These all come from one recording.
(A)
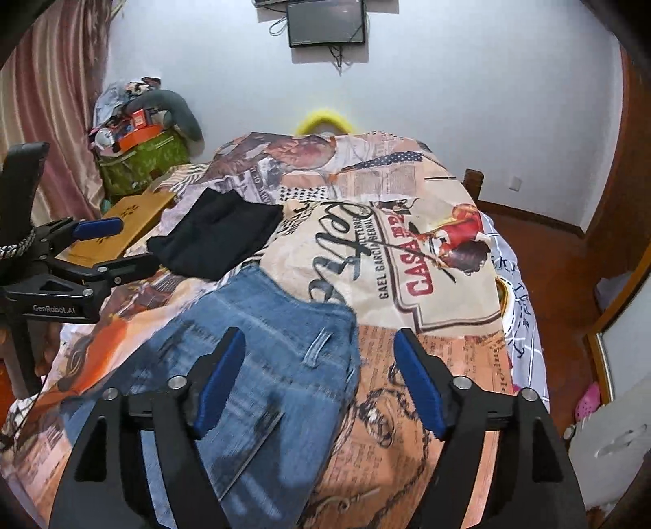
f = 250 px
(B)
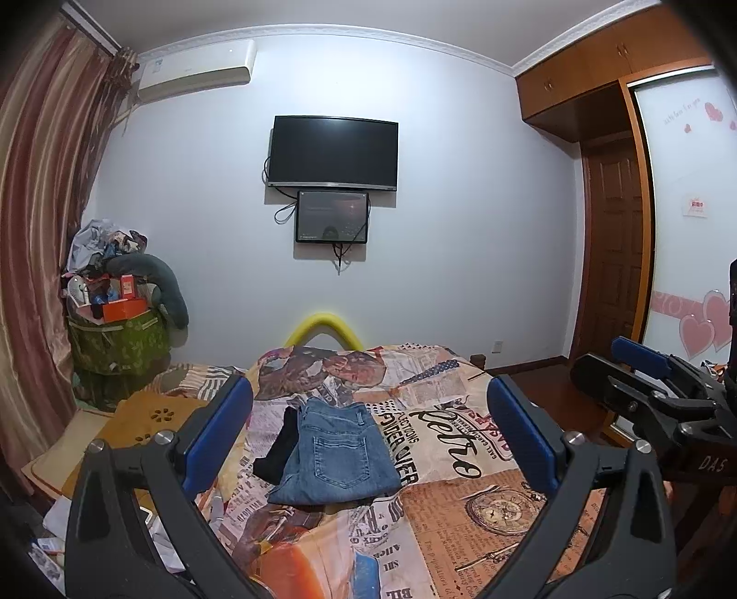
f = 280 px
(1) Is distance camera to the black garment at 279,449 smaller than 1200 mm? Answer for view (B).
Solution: yes
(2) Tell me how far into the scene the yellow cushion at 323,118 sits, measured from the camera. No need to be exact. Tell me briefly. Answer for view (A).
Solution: Close to 1236 mm.
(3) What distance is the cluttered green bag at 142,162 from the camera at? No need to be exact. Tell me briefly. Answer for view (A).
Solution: It's roughly 1134 mm from the lens.
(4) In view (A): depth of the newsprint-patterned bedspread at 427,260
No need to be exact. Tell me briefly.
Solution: 344 mm or so.
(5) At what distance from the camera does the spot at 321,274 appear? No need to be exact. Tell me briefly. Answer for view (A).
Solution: 344 mm from the camera.
